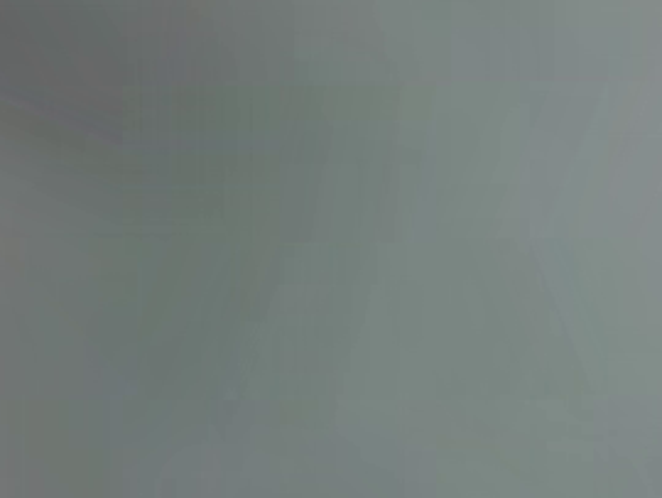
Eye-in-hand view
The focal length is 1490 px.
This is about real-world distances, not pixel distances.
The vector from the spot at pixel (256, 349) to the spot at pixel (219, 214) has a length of 2 centimeters.
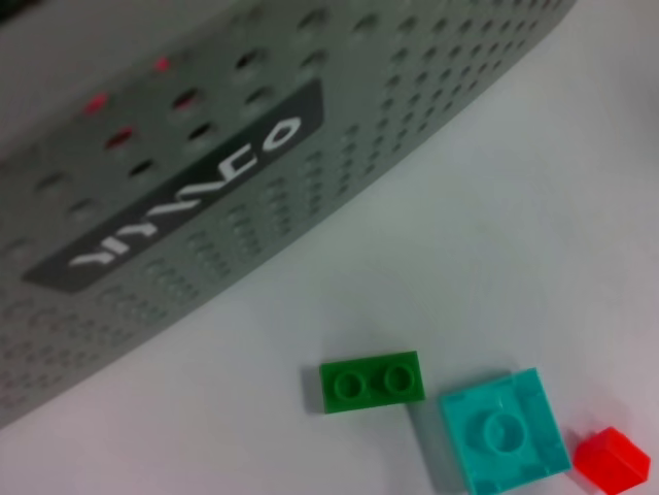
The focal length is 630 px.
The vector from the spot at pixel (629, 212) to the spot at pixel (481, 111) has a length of 6 centimeters.
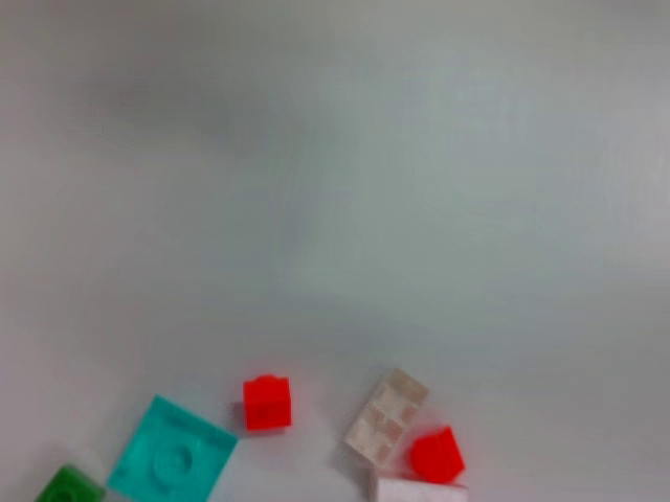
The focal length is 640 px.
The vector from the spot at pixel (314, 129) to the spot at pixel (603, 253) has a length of 12 centimeters.
